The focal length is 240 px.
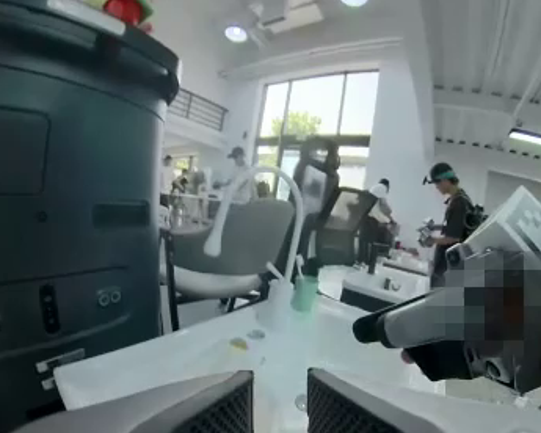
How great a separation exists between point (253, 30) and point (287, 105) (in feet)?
7.192

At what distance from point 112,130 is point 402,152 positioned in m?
4.853

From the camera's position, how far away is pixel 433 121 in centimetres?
288.7

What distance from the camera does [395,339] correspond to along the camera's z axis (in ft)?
0.414

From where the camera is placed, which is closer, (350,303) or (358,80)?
(350,303)

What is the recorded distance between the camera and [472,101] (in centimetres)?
223.6

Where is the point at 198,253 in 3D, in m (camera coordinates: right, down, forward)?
(-0.233, 0.116, 0.740)

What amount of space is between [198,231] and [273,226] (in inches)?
9.87

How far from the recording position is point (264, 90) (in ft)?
22.244

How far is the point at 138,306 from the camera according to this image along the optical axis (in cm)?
47.5

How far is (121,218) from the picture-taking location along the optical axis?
0.427 m

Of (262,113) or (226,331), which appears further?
(262,113)

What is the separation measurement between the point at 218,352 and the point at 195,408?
0.395 metres

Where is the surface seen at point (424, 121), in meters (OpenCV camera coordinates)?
(2.170, -1.422, 2.967)

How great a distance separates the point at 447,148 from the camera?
3.729m

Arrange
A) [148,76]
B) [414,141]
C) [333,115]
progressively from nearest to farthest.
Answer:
[148,76], [414,141], [333,115]

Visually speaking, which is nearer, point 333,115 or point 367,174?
point 367,174

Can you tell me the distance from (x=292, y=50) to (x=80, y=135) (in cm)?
659.6

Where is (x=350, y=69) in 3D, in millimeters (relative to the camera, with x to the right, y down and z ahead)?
(1908, -3660, 5287)

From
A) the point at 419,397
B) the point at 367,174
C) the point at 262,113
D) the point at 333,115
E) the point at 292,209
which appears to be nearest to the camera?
the point at 419,397

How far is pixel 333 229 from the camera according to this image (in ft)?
5.668

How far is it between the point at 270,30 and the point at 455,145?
5.238 meters

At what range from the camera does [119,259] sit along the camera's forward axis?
42.8 cm
